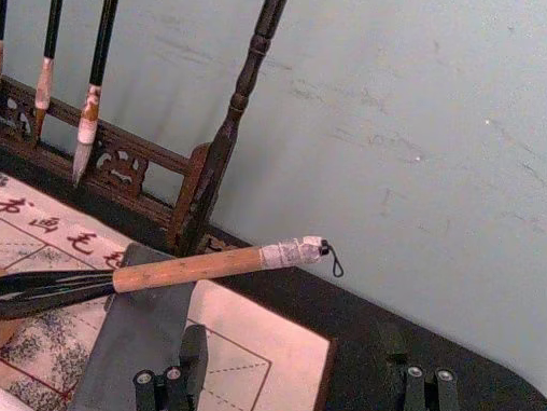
Between the spot at pixel column 134, row 129 and the spot at pixel column 402, row 37, which is further from where the shot was taken?
Options: the spot at pixel column 402, row 37 | the spot at pixel column 134, row 129
the spot at pixel column 134, row 129
How far is the spot at pixel column 295, row 181 located from the spot at pixel column 538, row 56?
Options: 5.0 cm | 10.7 cm | 48.6 cm | 22.9 cm
22.9 cm
Find the depth of the spot at pixel column 80, row 21.
Options: 60.8 cm | 86.6 cm | 30.0 cm | 42.7 cm
42.7 cm
Find the distance between the spot at pixel column 440, row 343 and the camera.
Options: 84.0 cm | 42.4 cm
42.4 cm
In the actual world, the spot at pixel column 80, row 21 is how far from the spot at pixel column 440, row 343?
Options: 15.7 cm | 27.7 cm | 8.9 cm | 48.9 cm
48.9 cm
From this vantage point, how far off is the spot at pixel column 538, row 56?
Options: 9.4 cm | 33.0 cm | 17.6 cm
33.0 cm
